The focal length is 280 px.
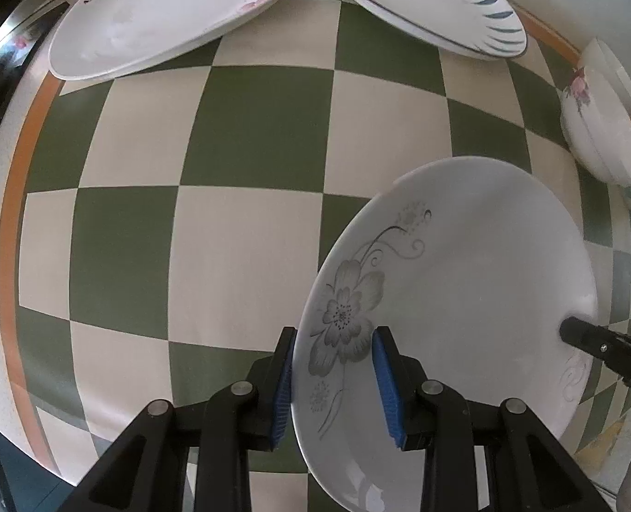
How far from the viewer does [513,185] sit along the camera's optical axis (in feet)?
0.404

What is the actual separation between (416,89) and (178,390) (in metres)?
0.225

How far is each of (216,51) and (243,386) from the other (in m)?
0.186

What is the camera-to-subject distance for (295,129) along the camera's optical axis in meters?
0.141

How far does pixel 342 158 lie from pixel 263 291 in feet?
0.258

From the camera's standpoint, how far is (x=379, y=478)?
11.0cm

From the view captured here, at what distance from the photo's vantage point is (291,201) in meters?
0.138

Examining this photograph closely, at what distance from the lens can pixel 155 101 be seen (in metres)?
0.134

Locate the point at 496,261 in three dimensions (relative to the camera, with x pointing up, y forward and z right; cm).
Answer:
(-0.3, 14.3, 10.6)

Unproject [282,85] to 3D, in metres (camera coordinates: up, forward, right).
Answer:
(0.098, 0.142, -0.020)

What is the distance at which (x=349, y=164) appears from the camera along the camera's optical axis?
0.142 m

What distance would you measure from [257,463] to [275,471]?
0.012 m

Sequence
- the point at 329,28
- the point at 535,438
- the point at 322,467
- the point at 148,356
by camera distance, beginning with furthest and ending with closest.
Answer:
the point at 329,28 > the point at 148,356 > the point at 322,467 > the point at 535,438

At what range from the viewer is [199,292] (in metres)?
0.131

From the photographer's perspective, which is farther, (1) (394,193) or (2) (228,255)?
(2) (228,255)

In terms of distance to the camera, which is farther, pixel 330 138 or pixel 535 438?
pixel 330 138

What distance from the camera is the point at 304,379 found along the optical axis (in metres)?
0.104

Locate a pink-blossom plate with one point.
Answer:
(170, 11)
